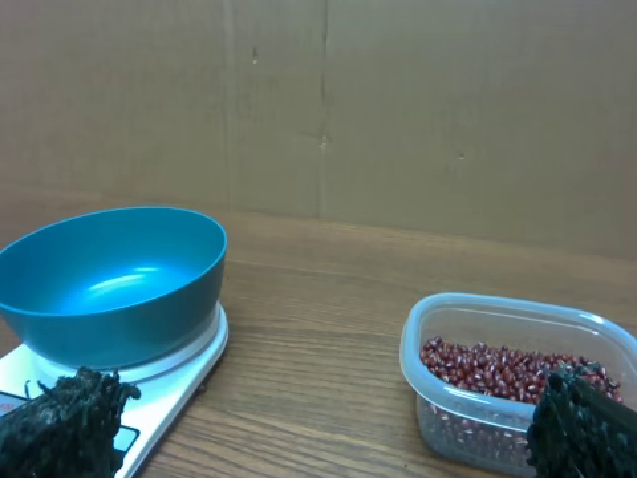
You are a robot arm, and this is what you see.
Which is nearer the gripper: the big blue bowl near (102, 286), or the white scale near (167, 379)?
The white scale
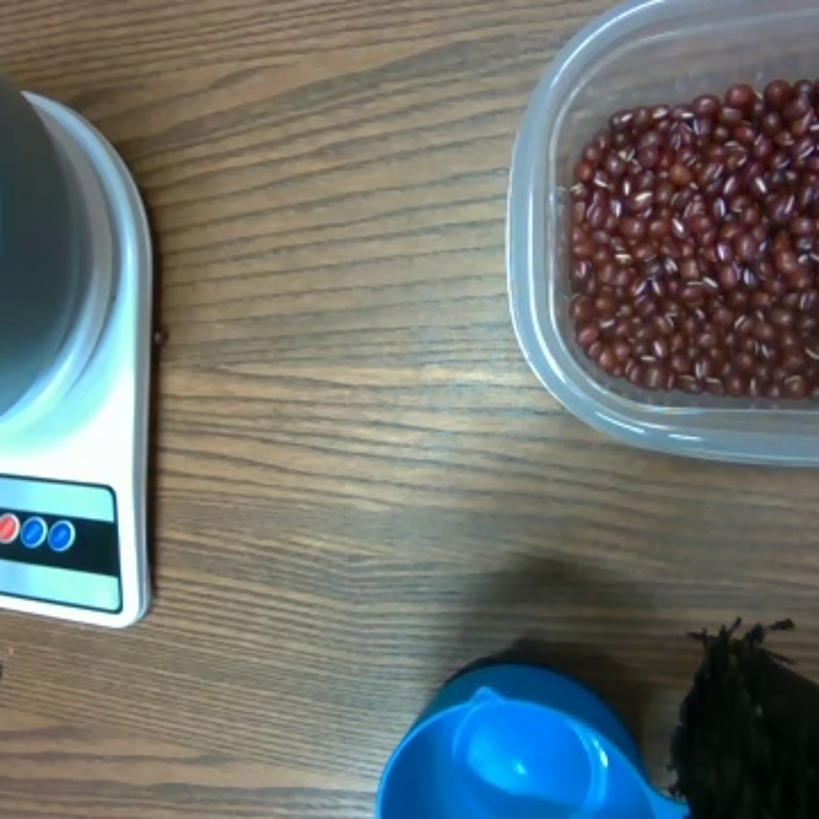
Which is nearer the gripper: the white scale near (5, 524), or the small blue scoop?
The small blue scoop
